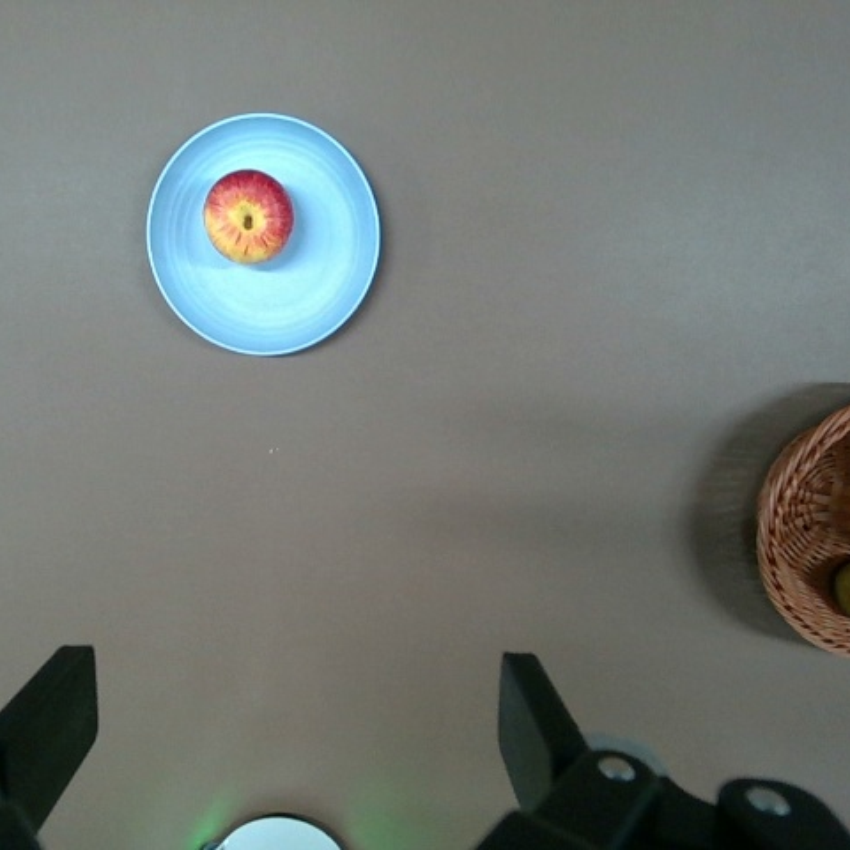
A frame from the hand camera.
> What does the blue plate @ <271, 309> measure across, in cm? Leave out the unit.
20.0
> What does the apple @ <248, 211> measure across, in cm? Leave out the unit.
7.0
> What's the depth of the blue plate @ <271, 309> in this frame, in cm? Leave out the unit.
60.6
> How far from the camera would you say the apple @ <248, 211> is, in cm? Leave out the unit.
54.0
